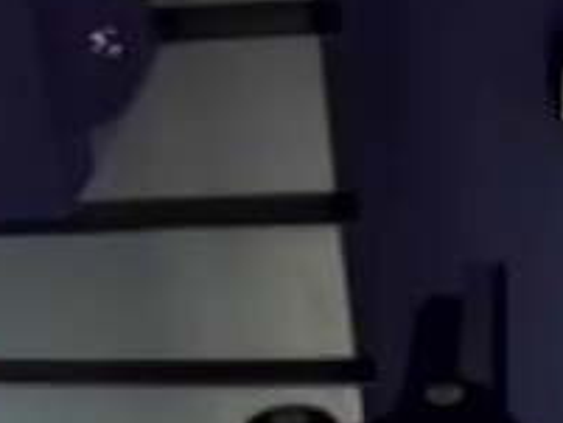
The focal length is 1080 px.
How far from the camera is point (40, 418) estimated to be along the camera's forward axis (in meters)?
0.32

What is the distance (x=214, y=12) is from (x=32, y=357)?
119 millimetres

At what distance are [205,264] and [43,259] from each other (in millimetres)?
46

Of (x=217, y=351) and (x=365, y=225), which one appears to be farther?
(x=217, y=351)

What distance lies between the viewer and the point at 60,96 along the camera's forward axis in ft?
0.81

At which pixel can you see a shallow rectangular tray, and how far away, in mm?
(443,71), 243 mm

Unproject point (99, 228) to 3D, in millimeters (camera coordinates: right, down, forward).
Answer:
(-49, 5, 286)

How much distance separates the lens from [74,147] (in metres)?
0.26

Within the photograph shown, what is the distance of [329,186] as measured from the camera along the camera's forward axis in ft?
0.88

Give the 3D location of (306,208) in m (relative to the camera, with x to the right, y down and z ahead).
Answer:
(0.007, -0.001, 0.277)

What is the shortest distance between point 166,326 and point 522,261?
0.10 metres

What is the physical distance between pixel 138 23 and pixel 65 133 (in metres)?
0.03

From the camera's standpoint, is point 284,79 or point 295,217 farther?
point 295,217

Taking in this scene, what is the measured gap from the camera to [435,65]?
0.24m

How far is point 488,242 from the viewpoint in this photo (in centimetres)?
26.1

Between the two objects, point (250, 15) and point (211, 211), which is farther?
point (211, 211)

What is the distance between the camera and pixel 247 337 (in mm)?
293

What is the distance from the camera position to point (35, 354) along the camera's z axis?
1.007 feet
